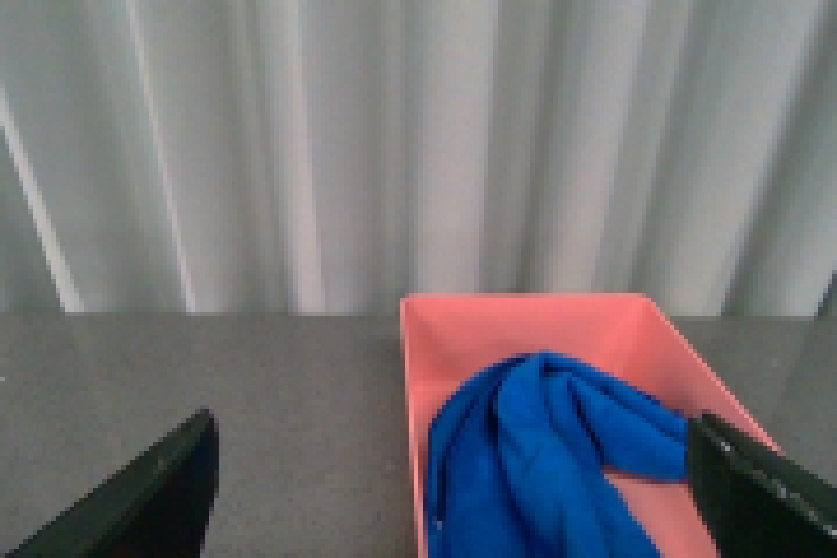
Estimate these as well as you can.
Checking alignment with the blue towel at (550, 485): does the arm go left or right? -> right
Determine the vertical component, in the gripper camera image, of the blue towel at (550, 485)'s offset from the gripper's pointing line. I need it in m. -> 0.236 down
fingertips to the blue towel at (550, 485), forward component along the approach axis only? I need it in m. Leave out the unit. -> 0.197
